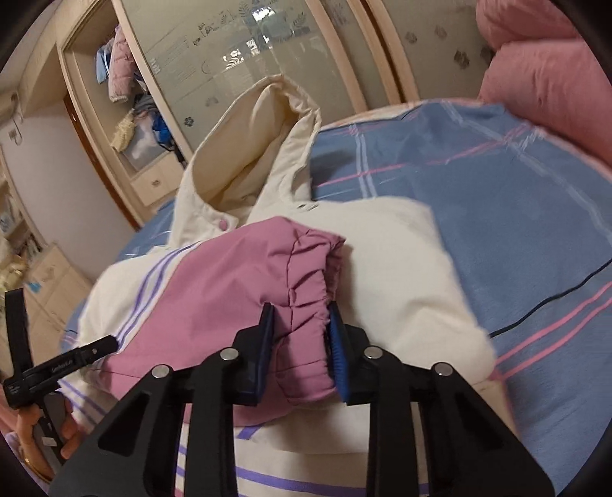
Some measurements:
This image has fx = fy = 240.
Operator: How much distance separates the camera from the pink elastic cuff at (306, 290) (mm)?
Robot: 124
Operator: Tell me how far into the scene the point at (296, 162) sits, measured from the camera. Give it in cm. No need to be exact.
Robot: 37
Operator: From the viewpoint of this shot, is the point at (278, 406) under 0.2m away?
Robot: yes
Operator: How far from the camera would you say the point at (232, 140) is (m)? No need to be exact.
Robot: 0.33
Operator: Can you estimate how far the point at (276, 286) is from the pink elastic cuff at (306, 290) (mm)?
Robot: 17
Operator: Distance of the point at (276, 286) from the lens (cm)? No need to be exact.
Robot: 13
